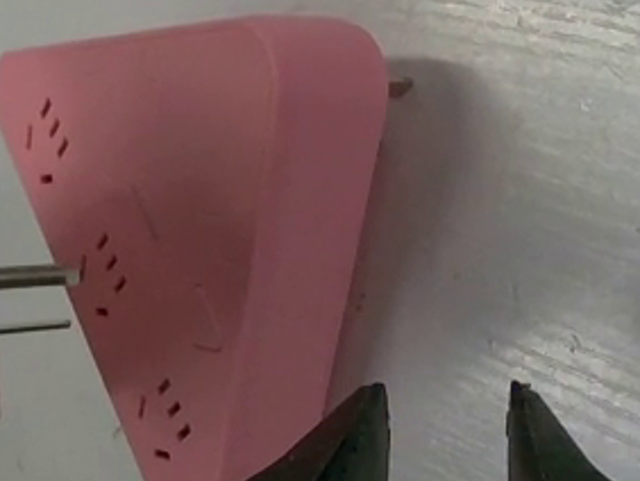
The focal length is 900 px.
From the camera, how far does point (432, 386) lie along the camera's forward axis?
21.5 cm

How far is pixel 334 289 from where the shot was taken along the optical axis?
21.0 cm

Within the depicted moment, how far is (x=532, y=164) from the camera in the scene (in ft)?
0.644

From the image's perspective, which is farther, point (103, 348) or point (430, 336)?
point (103, 348)

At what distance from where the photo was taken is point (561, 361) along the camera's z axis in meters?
0.192

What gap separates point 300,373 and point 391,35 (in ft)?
0.279

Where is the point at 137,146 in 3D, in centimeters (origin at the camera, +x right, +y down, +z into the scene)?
(-4.2, -2.2, 22.2)

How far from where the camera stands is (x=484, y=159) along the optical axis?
0.671 ft

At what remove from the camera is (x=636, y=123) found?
0.180 metres

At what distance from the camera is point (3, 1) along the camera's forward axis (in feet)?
1.078

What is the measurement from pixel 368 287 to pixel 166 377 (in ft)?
0.178

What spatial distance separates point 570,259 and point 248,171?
0.234ft

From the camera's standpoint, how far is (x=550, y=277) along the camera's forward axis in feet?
0.635

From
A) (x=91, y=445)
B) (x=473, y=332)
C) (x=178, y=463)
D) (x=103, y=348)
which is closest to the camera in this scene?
(x=473, y=332)

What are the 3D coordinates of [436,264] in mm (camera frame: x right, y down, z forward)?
(28, 6, 213)

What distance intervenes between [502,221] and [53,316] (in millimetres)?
175

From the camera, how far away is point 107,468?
299mm

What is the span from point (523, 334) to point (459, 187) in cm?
3.8

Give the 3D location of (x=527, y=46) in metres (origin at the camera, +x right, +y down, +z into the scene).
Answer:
(0.046, -0.043, 0.197)

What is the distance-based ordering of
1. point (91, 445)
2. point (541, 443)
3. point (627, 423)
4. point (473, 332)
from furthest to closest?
1. point (91, 445)
2. point (473, 332)
3. point (627, 423)
4. point (541, 443)

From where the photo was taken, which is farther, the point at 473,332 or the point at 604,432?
the point at 473,332

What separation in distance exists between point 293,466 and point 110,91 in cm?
14.4

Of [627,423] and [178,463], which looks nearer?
[627,423]
